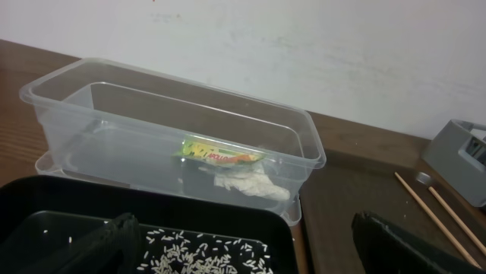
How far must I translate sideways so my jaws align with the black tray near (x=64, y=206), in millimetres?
For the black tray near (x=64, y=206): 180 millimetres to the left.
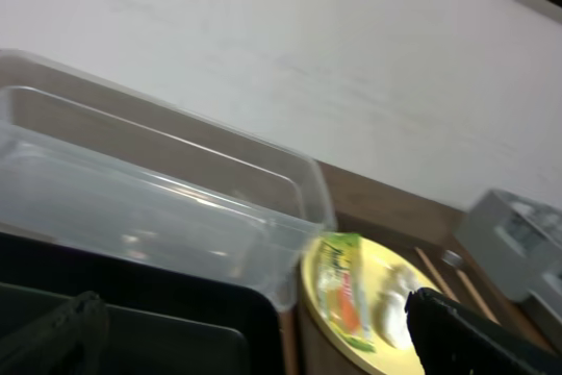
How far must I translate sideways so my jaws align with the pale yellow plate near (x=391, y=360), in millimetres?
For the pale yellow plate near (x=391, y=360): 125 millimetres to the right.
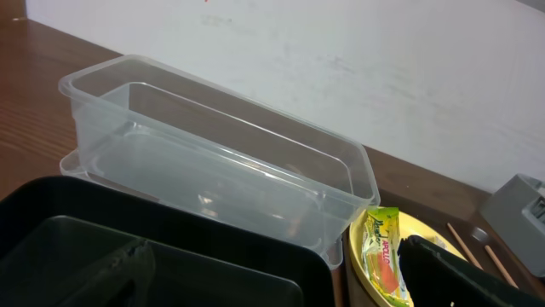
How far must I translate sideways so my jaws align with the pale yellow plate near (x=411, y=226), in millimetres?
For the pale yellow plate near (x=411, y=226): 201 millimetres to the right.
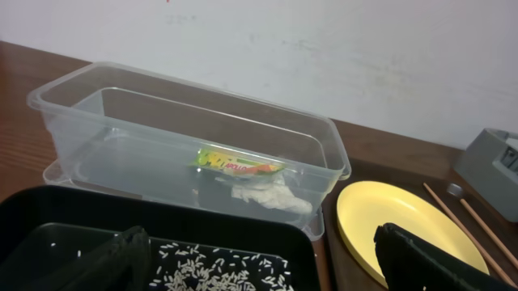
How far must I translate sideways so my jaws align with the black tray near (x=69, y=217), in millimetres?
For the black tray near (x=69, y=217): 181 millimetres to the left.
